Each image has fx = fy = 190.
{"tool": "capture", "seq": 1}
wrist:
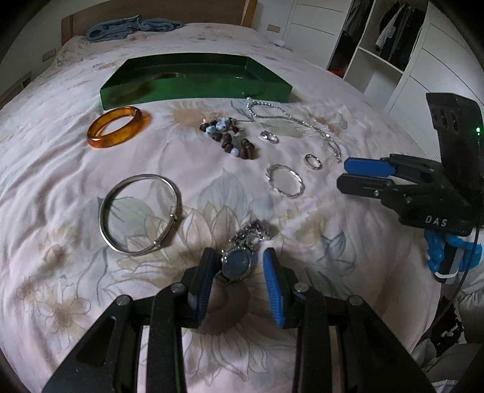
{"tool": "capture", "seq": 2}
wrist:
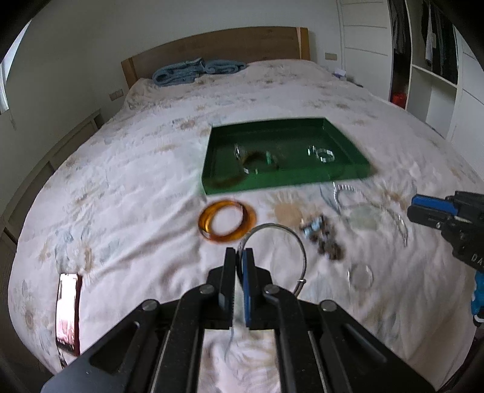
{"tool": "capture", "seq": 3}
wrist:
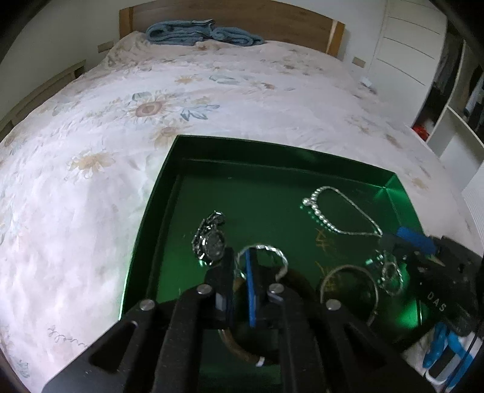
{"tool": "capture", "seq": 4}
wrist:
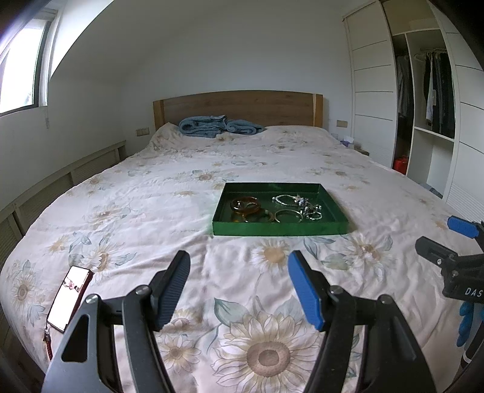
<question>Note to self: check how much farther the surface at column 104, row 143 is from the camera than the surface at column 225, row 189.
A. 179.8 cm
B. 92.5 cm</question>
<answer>B.</answer>
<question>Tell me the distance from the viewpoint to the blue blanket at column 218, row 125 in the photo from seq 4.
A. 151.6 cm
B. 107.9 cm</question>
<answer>A.</answer>
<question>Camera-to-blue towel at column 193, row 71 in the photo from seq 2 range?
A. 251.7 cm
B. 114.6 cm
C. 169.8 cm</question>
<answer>B.</answer>
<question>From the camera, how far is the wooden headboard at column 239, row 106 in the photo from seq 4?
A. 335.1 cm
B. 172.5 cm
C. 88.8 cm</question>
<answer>B.</answer>
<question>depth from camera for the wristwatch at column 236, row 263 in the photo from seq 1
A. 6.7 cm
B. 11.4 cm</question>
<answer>B.</answer>
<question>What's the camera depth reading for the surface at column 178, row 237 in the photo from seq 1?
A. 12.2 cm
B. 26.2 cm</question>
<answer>A.</answer>
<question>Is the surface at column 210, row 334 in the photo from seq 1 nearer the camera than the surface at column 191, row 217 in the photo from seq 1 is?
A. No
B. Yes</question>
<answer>B.</answer>
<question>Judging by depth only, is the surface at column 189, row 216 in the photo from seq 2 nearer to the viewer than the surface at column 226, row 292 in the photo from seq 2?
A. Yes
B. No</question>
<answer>B.</answer>
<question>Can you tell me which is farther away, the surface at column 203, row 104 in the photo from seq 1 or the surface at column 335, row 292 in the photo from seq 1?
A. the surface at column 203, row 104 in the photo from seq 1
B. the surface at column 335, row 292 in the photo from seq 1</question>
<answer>A.</answer>
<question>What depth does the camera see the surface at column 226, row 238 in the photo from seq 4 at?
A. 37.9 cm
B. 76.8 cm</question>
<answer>A.</answer>
